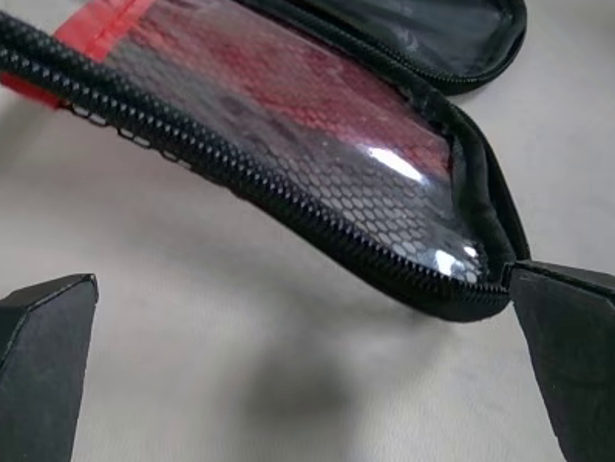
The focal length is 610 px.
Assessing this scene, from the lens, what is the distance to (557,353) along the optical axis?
0.302 feet

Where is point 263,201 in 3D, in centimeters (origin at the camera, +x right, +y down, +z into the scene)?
(-0.8, -0.5, 10.6)

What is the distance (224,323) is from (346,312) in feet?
0.095

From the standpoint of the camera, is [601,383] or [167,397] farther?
[167,397]

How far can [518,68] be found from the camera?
240mm

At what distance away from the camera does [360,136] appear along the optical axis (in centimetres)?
16.2

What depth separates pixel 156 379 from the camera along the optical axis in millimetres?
118

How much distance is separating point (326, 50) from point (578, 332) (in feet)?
0.436

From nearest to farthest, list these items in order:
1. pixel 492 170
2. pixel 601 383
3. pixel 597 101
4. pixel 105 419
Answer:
1. pixel 601 383
2. pixel 105 419
3. pixel 492 170
4. pixel 597 101

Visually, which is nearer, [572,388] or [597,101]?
[572,388]

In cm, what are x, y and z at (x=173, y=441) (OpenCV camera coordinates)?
(-2.5, 3.9, 11.1)

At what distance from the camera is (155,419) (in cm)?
11.2

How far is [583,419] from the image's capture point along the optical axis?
0.280ft

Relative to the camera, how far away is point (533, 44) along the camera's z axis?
0.841ft

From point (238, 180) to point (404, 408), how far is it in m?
0.062

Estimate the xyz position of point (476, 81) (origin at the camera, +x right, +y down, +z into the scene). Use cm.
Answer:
(5.9, -5.3, 22.1)

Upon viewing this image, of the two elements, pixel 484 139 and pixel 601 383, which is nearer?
pixel 601 383

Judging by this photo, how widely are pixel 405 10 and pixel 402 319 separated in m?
0.146

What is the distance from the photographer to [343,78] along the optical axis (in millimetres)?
187

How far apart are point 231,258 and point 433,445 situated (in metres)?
0.058

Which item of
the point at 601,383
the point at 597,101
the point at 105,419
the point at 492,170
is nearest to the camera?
the point at 601,383

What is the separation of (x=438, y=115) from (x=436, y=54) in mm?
52

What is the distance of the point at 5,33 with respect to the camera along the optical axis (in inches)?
3.24
